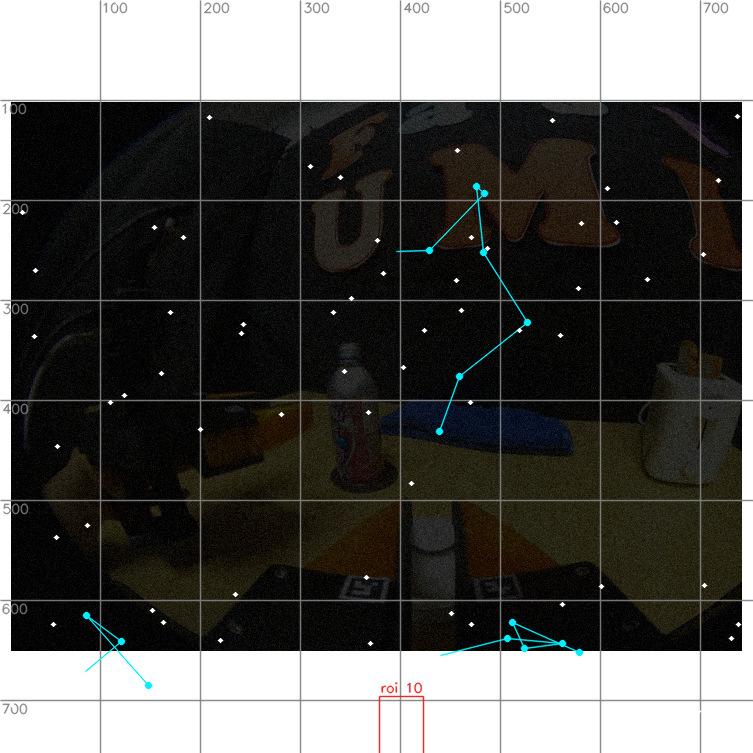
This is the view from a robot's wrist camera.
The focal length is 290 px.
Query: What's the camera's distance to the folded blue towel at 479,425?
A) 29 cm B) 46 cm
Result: B
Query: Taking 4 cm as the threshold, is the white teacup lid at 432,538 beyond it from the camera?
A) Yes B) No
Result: A
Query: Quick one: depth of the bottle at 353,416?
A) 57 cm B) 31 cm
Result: B
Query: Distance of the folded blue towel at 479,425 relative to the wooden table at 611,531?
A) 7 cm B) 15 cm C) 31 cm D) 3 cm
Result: C
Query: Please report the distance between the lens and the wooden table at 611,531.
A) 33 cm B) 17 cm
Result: B
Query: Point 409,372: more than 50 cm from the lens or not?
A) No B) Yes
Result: B
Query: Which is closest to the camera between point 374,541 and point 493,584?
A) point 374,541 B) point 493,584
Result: B
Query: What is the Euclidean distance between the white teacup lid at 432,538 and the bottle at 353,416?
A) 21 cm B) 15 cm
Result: A
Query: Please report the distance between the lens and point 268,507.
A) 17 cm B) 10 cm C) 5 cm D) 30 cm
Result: D
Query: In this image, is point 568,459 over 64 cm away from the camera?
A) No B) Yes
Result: A
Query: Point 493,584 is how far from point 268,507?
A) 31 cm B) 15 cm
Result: A
